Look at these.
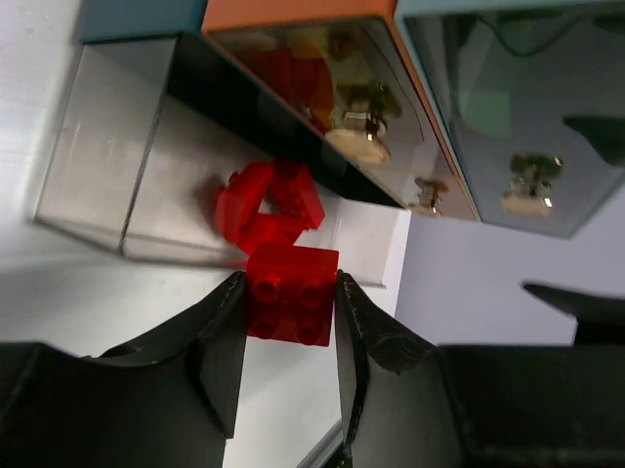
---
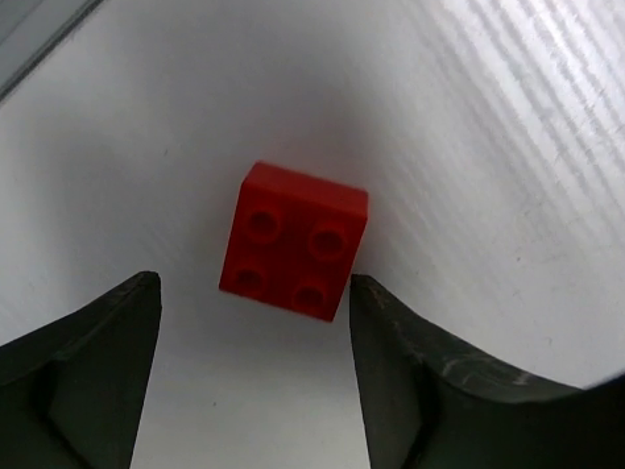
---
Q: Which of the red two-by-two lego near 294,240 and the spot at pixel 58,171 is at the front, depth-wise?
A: the red two-by-two lego near 294,240
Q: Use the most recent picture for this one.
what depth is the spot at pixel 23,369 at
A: 7.6 centimetres
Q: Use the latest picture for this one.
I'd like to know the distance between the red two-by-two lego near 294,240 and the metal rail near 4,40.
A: 10.0 centimetres
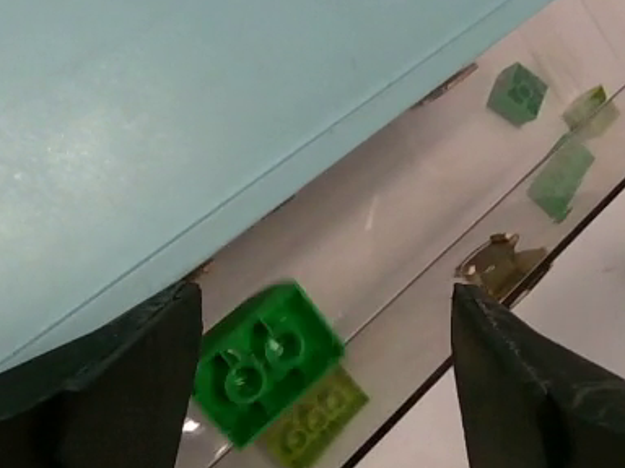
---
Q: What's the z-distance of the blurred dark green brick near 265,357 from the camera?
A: 20.6 centimetres
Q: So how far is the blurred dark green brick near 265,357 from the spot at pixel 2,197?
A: 9.7 centimetres
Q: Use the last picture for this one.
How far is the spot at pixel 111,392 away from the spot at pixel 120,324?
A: 2.0 centimetres
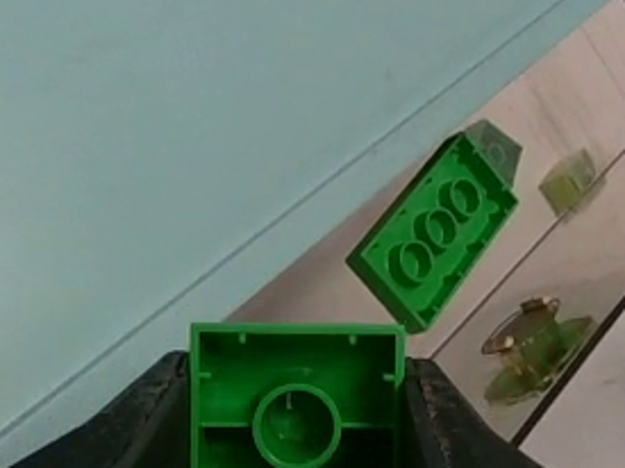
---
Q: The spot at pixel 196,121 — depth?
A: 17.3 centimetres
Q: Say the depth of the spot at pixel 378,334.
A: 13.5 centimetres
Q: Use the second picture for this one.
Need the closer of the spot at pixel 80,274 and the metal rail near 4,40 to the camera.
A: the metal rail near 4,40
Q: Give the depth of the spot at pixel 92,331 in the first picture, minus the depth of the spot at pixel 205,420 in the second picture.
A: 3.7 centimetres
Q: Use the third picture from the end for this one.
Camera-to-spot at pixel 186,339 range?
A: 16.8 centimetres
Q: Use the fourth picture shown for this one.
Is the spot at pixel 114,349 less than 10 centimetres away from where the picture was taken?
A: no
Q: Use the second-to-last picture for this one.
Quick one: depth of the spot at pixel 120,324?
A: 11.5 centimetres
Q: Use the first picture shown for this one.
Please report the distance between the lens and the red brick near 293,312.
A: 13.6 centimetres
